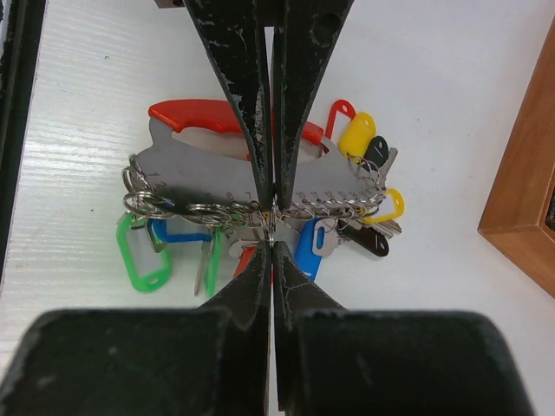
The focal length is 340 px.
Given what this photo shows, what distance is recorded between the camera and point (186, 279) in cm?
19.2

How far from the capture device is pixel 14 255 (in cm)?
16.4

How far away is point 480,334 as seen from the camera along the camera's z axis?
32 millimetres

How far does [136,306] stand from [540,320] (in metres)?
0.337

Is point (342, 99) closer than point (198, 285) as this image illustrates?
No

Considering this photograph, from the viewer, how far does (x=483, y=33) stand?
0.327m

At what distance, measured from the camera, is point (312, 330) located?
0.033 meters

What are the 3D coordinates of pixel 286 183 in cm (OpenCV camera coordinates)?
(0.4, -1.0, 13.4)

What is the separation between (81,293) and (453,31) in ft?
1.192

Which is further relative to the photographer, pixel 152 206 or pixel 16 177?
pixel 16 177

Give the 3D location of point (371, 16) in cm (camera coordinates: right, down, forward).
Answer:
(7.7, -15.9, 27.6)

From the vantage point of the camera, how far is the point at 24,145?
17.2cm

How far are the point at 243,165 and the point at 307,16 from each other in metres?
0.088

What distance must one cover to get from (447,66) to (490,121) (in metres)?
0.066

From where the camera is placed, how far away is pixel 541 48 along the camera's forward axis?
36.0 cm

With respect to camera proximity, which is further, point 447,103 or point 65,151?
point 447,103

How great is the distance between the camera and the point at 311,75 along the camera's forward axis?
101 millimetres
